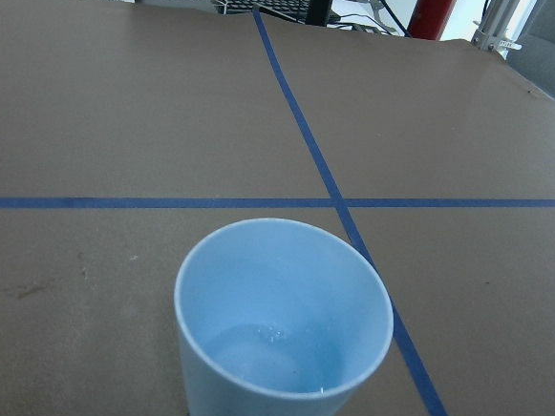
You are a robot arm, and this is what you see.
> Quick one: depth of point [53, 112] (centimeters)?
35.6
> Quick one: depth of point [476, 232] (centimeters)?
34.0
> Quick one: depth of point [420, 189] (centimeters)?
37.0
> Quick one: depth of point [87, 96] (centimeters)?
38.3
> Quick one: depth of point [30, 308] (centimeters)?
22.3
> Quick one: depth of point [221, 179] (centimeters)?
33.0
